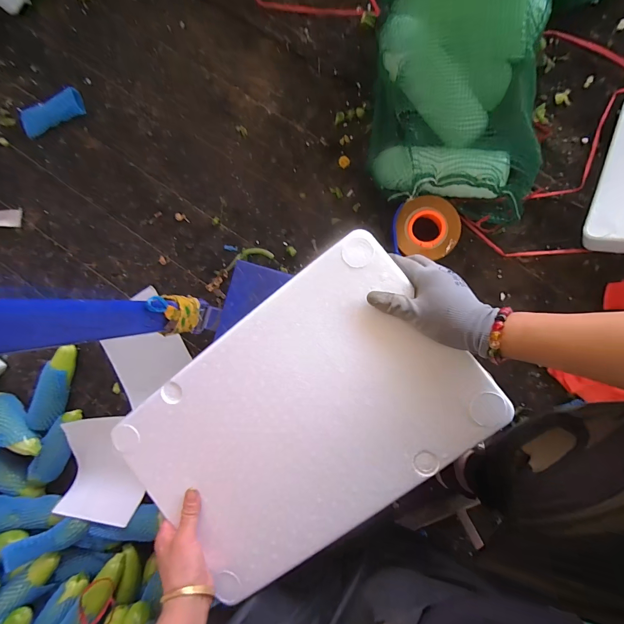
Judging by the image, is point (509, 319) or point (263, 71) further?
point (263, 71)

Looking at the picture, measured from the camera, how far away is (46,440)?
2.593 ft

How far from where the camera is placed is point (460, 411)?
37.7 cm

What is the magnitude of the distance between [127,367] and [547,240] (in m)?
1.00

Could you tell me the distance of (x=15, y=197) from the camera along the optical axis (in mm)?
843

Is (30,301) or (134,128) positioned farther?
(134,128)

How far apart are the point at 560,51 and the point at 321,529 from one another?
3.197 feet

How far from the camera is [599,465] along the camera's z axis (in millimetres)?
266

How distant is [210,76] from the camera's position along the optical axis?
0.76 m

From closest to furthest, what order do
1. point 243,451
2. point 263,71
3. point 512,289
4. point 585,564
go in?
point 585,564 < point 243,451 < point 512,289 < point 263,71

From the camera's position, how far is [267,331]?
411mm

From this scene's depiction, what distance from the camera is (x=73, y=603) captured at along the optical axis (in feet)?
2.31

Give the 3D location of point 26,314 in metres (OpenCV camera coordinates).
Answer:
(-0.305, 0.003, 0.342)

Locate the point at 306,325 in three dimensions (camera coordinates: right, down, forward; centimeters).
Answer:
(-0.6, 1.7, 40.2)

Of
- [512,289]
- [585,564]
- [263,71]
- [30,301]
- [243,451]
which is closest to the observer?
[585,564]

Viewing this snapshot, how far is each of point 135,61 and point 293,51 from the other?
38.9 cm

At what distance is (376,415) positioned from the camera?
0.39 metres

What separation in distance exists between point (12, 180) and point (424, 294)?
1095mm

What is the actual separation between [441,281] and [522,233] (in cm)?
43.5

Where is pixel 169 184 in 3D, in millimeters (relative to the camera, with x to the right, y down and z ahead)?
(-352, -315, 789)

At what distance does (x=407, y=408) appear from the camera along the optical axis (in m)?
0.39

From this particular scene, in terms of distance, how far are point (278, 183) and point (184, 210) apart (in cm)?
24.2
